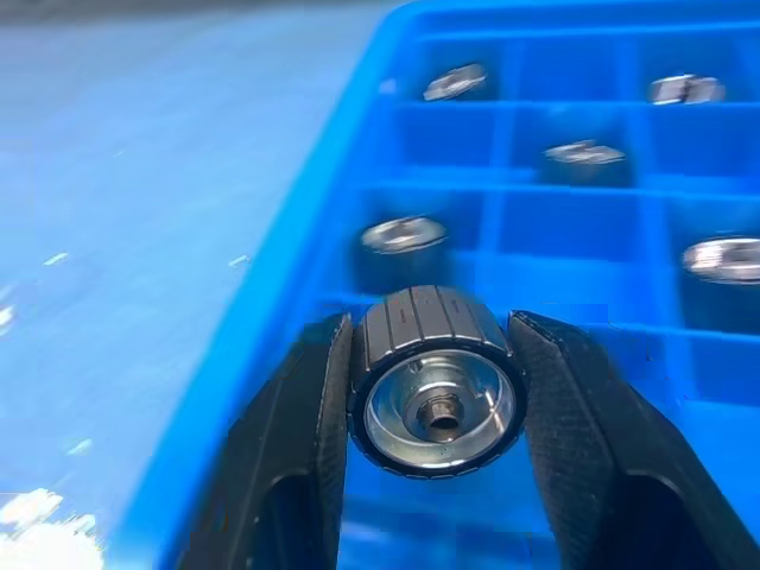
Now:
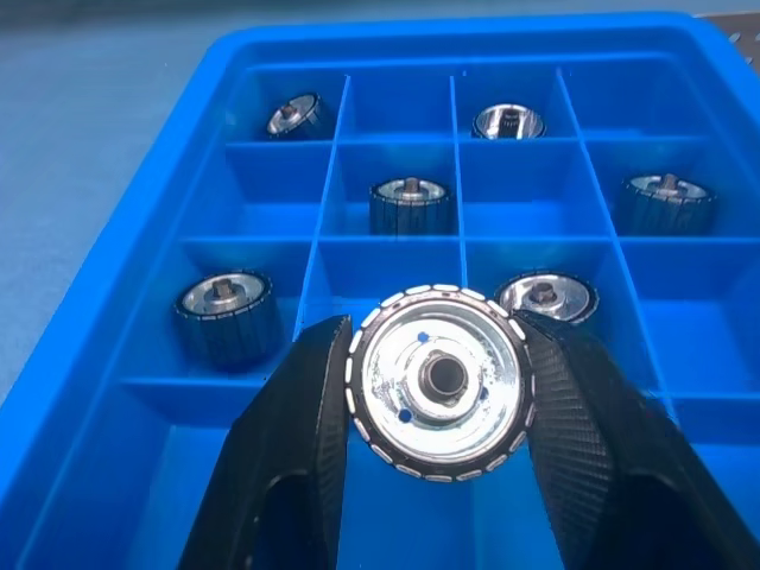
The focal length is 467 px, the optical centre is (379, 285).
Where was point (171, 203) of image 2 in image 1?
[357, 150]
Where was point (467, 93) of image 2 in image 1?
[638, 62]
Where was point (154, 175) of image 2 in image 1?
[344, 124]
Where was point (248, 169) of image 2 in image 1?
[416, 130]
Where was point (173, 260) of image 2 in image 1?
[356, 202]
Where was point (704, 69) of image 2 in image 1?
out of view
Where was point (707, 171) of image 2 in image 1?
out of view
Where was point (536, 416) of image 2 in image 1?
on the gripper
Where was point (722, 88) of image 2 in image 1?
out of view
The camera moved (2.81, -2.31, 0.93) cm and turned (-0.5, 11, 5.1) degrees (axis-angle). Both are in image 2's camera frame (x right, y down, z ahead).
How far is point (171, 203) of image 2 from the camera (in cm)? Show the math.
In image 1: (357, 150)
Lens distortion: small
Without the rotation = (357, 150) rotated by (0.5, -11, -5.1) degrees = (252, 148)
Shift in x = 252 − 171 = 81 px
Pixels from centre = 252 − 379 = -127 px
Depth = (focal length × move right − pixels from centre × move ahead) ÷ shift = (467 × 2.81 − (-127) × 0.93) ÷ 81 = (1312.27 − (-118.11)) ÷ 81 = 1430.38 ÷ 81 = 17.7 cm
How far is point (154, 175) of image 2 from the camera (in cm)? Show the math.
In image 1: (344, 124)
Lens distortion: small
Without the rotation = (344, 124) rotated by (0.5, -11, -5.1) degrees = (236, 121)
Shift in x = 236 − 154 = 82 px
Pixels from centre = 236 − 379 = -143 px
Depth = (focal length × move right − pixels from centre × move ahead) ÷ shift = (467 × 2.81 − (-143) × 0.93) ÷ 82 = (1312.27 − (-132.99)) ÷ 82 = 1445.26 ÷ 82 = 17.6 cm
